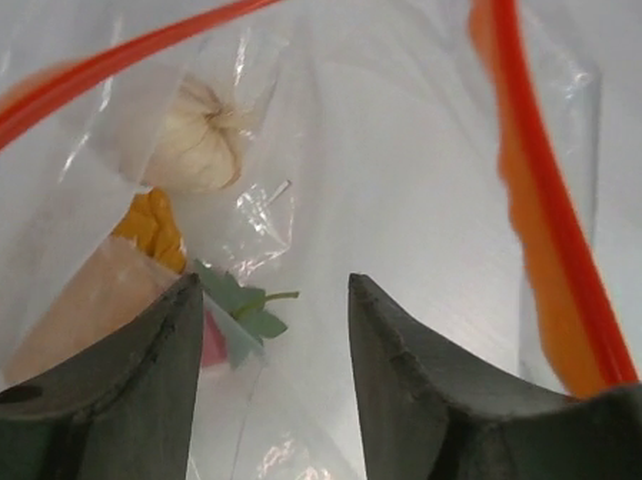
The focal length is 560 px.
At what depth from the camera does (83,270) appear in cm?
19.9

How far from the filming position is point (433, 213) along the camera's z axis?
0.792 ft

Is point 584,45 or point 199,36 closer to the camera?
point 199,36

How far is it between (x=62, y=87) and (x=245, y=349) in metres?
0.127

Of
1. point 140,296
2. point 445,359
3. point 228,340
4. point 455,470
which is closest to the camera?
point 455,470

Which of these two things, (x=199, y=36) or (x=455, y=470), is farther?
(x=199, y=36)

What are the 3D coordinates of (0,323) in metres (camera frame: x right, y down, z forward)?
(-0.117, 0.031, 0.196)

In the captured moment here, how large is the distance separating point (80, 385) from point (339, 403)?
6.24 inches

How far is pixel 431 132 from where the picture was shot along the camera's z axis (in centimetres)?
24.5

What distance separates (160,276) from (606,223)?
0.644 ft

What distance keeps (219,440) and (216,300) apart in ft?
0.176

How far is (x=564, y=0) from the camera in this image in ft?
0.875

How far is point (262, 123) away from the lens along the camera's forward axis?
9.05 inches

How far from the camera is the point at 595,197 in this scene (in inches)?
10.15

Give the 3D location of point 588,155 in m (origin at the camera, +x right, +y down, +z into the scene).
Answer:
(0.121, -0.039, 0.259)

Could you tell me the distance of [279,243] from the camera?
0.742 ft

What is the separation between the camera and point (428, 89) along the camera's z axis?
0.247 meters

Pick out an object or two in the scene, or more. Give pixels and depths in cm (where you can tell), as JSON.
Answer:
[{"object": "red zip strip", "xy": [525, 163]}, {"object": "fake food", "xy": [190, 137], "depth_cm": 20.6}]
